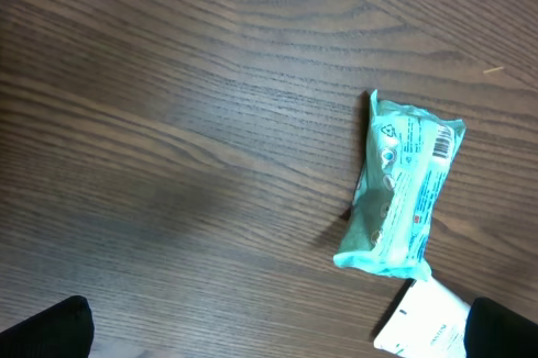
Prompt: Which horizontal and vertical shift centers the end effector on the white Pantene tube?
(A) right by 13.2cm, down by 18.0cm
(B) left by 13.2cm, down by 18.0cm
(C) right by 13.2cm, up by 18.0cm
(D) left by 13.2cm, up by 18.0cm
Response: A

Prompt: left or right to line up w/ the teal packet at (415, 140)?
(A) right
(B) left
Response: A

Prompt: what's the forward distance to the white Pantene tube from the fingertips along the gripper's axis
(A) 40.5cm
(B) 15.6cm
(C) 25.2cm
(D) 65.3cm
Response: B

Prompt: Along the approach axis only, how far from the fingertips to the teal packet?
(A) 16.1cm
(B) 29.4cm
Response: A

